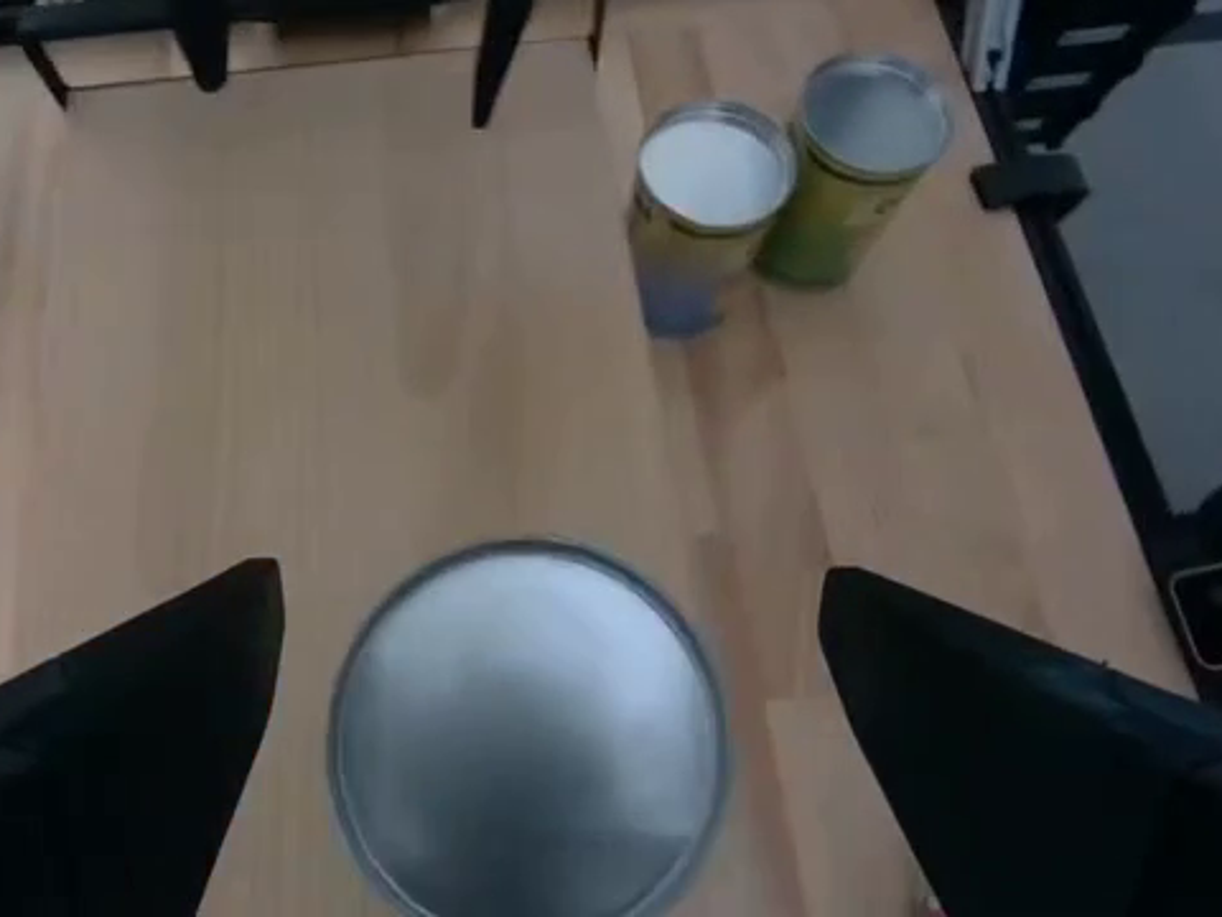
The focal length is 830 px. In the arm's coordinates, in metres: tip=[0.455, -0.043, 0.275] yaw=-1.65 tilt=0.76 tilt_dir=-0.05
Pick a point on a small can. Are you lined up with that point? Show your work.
Small can: at (874, 128)
Going straight down, the gripper lands at: (563, 662)
Offset right in the picture ~ 0.150 m
Offset up in the picture ~ 0.253 m
Picture right, in the arm's axes = (cos(yaw), sin(yaw)) = (cos(-1.65), sin(-1.65)) = (-0.079, -0.997)
Picture up, in the arm's axes = (-sin(yaw), cos(yaw)) = (0.997, -0.079)
Move = offset right * picture right + offset up * picture up = 0.150 * (-0.079, -0.997) + 0.253 * (0.997, -0.079) = (0.240, -0.170) m
Target = tip + move = (0.455, -0.043) + (0.240, -0.170) = (0.695, -0.213) m
Distance to move = sqrt(0.240**2 + (-0.170)**2) = 0.294 m
Lined up (within 0.02 m)? 0.294 >= 0.02, so no
